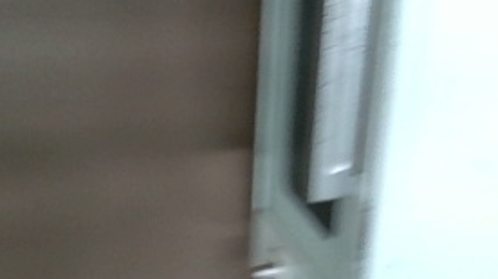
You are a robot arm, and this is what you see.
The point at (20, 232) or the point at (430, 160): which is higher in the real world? The point at (430, 160)
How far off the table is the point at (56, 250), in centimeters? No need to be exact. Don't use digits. Zero centimetres
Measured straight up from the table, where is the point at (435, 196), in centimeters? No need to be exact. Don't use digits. Twenty centimetres
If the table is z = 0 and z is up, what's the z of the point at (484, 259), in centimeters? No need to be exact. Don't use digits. Twenty centimetres
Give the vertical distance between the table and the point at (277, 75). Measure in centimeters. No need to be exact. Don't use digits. Five centimetres
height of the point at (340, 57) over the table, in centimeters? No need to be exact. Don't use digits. Nineteen centimetres
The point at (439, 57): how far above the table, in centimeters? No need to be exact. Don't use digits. Twenty-one centimetres
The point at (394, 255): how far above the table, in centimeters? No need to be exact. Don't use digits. Twenty centimetres
